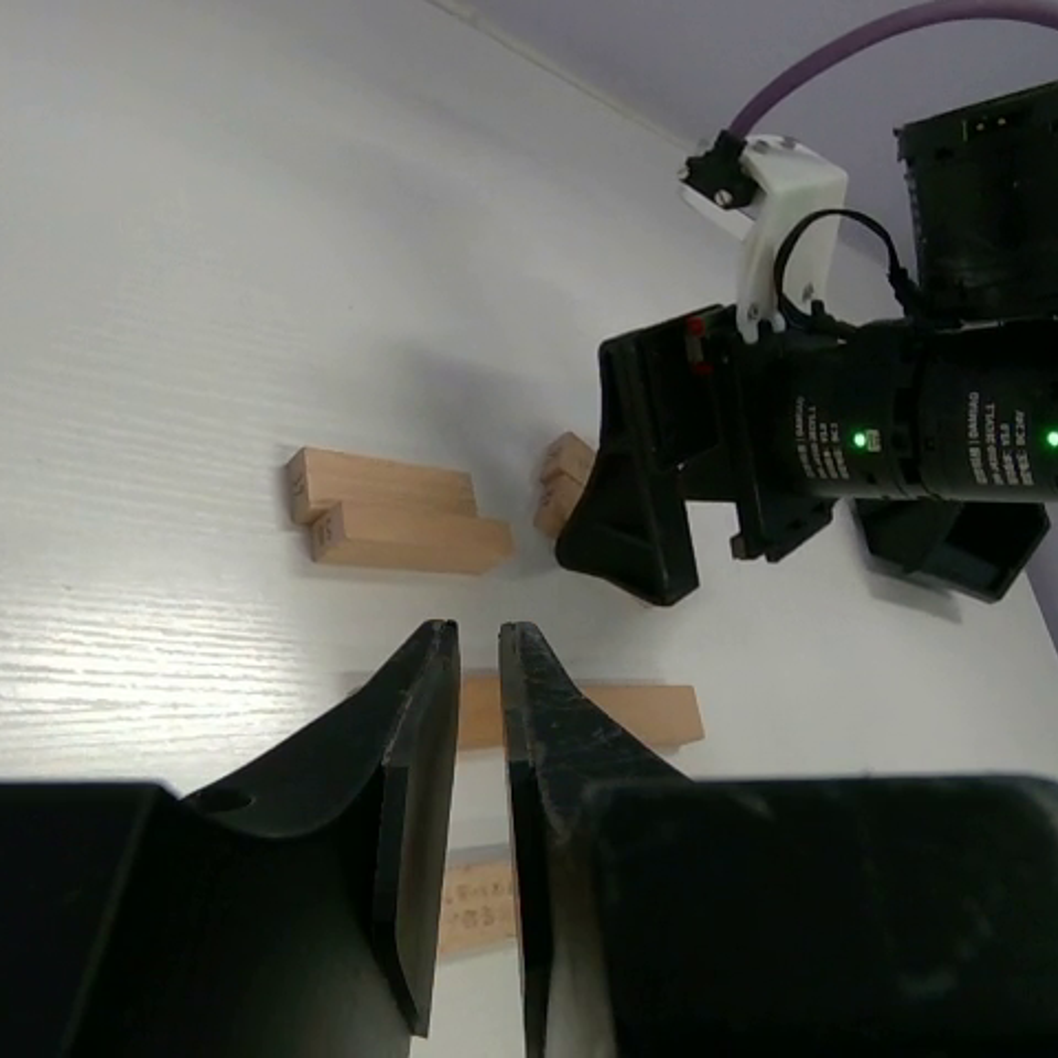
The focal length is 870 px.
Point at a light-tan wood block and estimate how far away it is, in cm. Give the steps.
Location: (481, 904)
Opposite edges: (477, 865), (477, 948)
Span in the image = 948 - 865 = 83 px
Physical span ≈ 2.6 cm
Distance from the camera = focal length × physical span / span in the image = 870 × 2.6 / 83 = 27.3 cm
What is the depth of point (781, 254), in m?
0.31
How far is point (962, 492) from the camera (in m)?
0.28
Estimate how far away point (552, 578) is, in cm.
38.1
